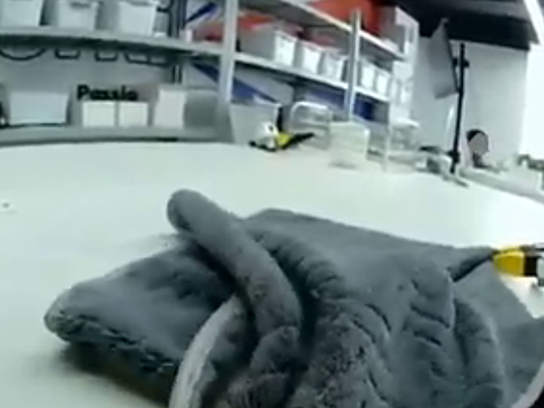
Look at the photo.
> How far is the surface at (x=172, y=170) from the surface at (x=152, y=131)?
1.96 m
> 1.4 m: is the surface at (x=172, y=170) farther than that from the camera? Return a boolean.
false
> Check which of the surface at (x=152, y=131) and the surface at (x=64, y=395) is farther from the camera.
the surface at (x=152, y=131)
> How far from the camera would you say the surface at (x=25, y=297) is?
0.21 m
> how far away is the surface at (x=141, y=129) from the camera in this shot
2.47 m
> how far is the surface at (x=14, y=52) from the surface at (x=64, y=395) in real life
2.64 m
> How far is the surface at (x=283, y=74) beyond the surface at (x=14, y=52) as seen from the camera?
1.37 m
